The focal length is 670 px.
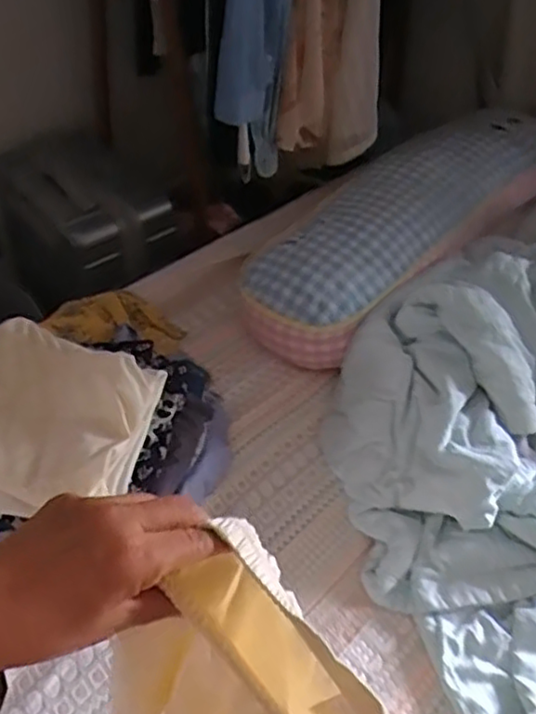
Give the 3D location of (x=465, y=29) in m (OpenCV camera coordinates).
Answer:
(0.446, -0.739, 1.536)

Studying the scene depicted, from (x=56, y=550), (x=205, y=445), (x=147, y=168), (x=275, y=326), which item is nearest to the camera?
(x=56, y=550)

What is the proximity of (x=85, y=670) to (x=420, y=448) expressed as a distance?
0.484 metres

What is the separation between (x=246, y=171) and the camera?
3.991 feet

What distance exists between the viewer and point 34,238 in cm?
141.5

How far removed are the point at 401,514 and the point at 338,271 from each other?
380 mm

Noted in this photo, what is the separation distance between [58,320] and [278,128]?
507mm

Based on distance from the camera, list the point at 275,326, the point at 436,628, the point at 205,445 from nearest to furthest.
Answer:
the point at 436,628
the point at 205,445
the point at 275,326

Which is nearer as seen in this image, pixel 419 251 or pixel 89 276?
pixel 419 251

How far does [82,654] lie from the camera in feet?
2.551

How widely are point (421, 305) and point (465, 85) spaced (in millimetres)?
912

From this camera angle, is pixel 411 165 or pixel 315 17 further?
pixel 411 165

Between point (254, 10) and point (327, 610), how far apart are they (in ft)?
2.833

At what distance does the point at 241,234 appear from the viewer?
126.1cm

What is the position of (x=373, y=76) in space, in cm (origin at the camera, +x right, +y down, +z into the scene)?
(19.3, -51.2, 123.9)

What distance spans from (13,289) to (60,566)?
1037mm

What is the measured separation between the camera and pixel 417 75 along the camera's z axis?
63.57 inches

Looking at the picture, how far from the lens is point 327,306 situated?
101.6cm

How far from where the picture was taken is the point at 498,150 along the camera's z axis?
1.345m

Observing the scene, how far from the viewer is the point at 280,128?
1192 mm

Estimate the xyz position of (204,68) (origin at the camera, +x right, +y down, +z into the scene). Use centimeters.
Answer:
(-10.4, -47.2, 110.3)

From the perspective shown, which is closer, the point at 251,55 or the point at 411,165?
the point at 251,55

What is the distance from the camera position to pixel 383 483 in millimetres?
902
